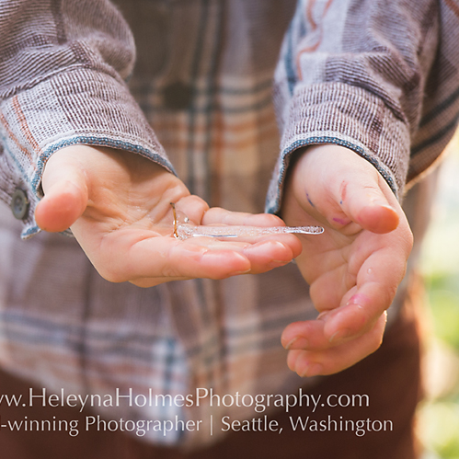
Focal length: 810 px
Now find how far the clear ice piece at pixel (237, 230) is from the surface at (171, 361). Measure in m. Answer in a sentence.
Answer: From the surface at (171, 361) to the clear ice piece at pixel (237, 230) it is 0.167 m.
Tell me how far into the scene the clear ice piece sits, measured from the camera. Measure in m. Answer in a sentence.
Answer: In camera coordinates, the clear ice piece has a depth of 0.371 m.
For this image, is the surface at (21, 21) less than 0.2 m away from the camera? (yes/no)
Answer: no
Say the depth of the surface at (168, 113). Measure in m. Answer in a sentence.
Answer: In camera coordinates, the surface at (168, 113) has a depth of 0.498 m.
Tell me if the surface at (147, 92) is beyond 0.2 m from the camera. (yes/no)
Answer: yes
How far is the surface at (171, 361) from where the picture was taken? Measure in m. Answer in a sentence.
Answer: Along the camera's viewing axis, the surface at (171, 361) is 0.515 m out.
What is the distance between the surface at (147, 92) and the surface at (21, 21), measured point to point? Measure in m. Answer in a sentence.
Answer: Between the surface at (147, 92) and the surface at (21, 21), the distance is 0.132 m.
